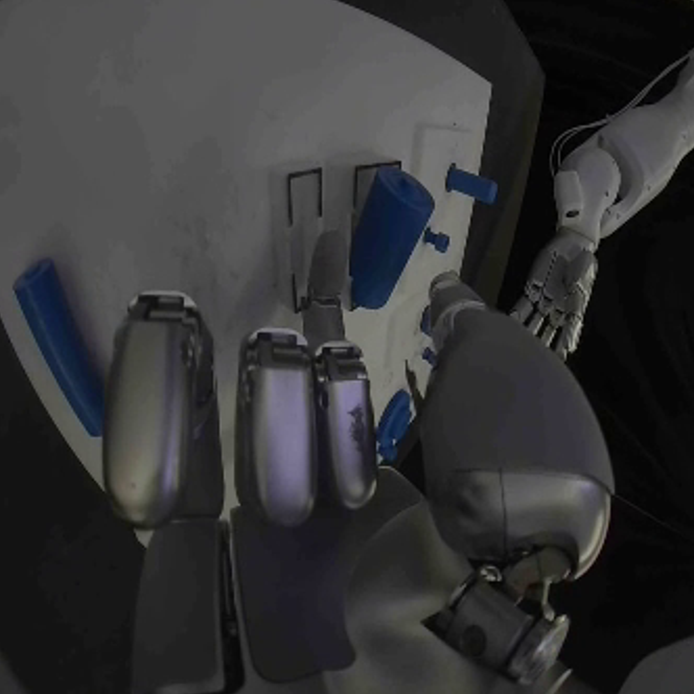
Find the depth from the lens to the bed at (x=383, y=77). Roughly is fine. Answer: Bed not visible
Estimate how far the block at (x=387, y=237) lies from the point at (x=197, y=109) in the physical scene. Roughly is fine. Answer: 0.10 m
